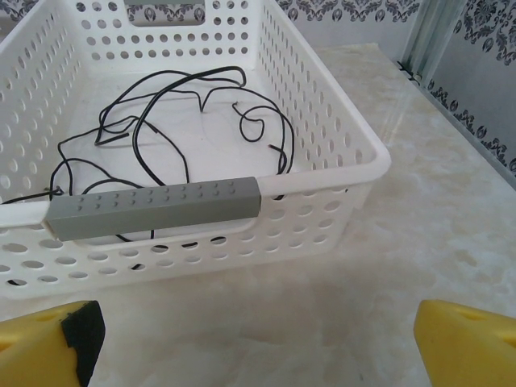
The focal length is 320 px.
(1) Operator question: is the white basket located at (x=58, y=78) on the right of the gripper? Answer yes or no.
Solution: No
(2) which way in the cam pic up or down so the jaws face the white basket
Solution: up
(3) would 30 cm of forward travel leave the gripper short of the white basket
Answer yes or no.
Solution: No
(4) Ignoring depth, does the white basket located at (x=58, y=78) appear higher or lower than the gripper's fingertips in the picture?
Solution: Higher
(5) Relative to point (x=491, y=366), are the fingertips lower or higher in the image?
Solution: Higher
